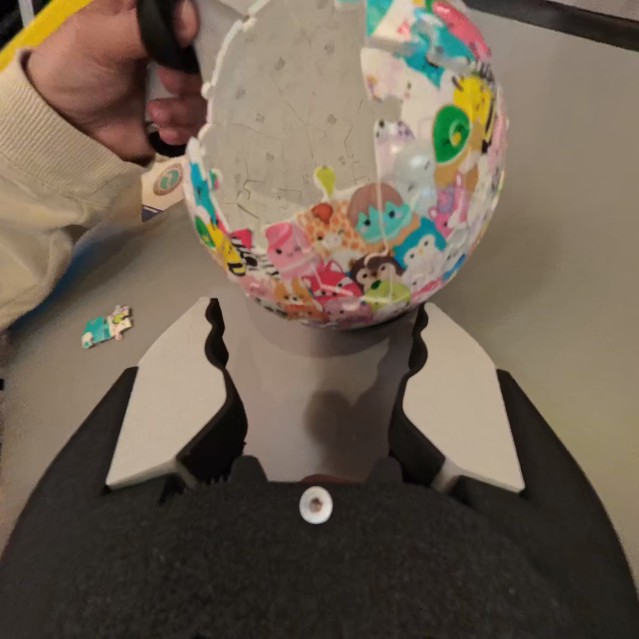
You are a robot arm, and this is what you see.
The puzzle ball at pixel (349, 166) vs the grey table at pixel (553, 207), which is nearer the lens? puzzle ball
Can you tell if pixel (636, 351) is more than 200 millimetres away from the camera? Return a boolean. false
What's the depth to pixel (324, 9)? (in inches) 2.7
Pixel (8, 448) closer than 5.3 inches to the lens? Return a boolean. false
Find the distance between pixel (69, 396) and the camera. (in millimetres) 243
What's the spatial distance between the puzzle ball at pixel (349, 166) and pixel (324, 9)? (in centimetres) 4.1
